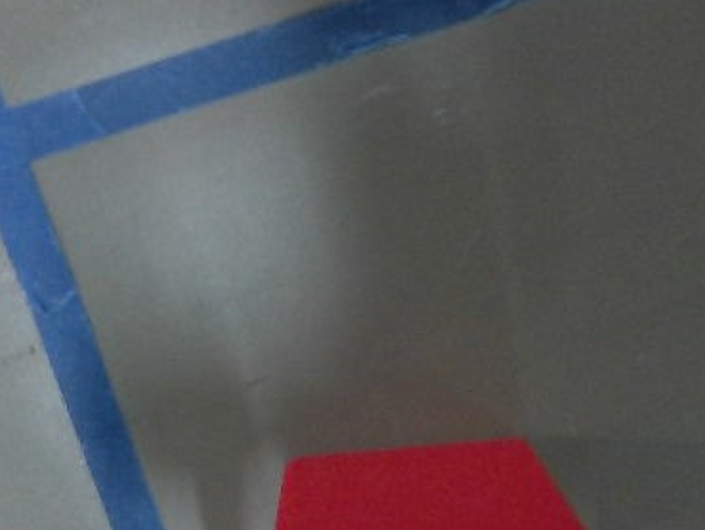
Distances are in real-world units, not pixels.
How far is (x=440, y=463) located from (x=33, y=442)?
8.0cm

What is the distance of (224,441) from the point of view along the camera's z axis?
17.4cm

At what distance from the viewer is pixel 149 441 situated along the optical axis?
0.569 feet

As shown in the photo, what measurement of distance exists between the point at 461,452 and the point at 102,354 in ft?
0.236

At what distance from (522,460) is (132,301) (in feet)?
0.261

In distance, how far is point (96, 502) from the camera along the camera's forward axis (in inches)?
6.88

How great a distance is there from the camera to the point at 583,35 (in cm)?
16.4

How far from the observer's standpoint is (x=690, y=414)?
0.177 meters

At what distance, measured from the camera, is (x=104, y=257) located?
0.167 m

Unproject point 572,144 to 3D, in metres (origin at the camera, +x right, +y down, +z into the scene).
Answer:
(0.041, -0.022, 0.167)

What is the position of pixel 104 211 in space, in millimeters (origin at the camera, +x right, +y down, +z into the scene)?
(-47, -10, 166)

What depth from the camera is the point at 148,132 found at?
6.46 inches

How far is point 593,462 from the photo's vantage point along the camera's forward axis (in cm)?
17.7

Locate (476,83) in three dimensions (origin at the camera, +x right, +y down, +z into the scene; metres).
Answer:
(0.023, -0.033, 0.165)

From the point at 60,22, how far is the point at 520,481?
11.6cm

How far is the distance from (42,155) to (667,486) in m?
0.138

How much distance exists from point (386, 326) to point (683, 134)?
0.066 m

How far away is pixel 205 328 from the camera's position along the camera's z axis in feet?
0.558
